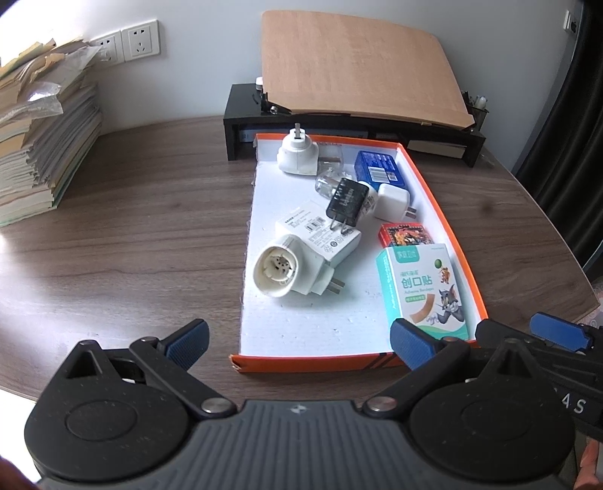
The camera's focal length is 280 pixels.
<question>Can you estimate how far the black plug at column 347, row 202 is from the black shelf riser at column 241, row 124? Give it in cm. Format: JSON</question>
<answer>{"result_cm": 22.9}</answer>
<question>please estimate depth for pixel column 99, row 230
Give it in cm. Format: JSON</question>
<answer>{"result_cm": 31.6}</answer>
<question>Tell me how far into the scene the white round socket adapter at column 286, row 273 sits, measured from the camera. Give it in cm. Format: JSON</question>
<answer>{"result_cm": 25.4}</answer>
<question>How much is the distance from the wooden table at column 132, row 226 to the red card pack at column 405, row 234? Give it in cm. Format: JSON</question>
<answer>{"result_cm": 34.5}</answer>
